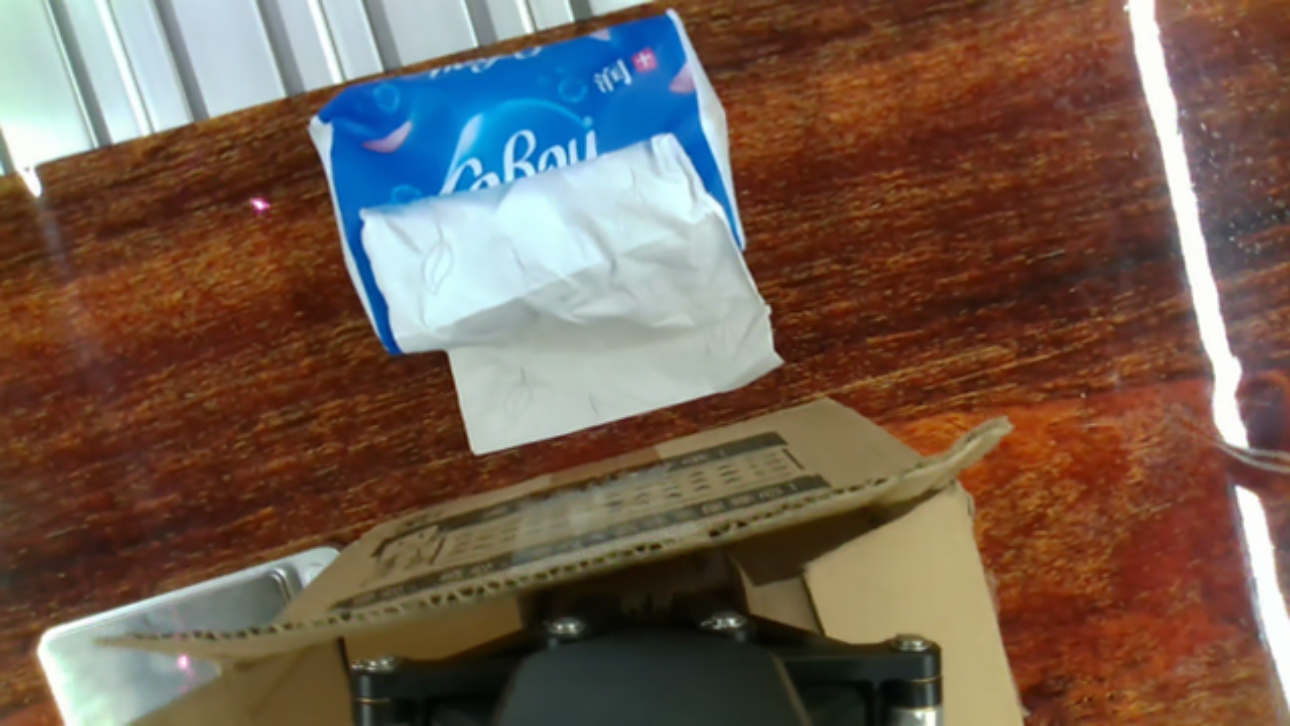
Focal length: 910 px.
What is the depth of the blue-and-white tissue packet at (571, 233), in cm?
33.9
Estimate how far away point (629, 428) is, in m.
0.39
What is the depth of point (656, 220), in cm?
33.1
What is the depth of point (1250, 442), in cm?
41.2
